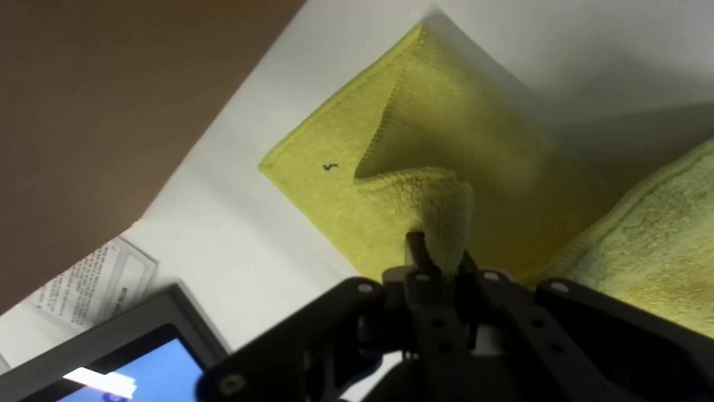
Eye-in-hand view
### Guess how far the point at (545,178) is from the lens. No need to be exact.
24 cm.

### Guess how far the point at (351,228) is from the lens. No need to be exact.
29 cm.

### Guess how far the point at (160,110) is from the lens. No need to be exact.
20 cm.

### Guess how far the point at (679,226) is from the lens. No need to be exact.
18 cm.

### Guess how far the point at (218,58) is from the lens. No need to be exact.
20 cm.

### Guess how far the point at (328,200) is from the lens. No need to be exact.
29 cm.

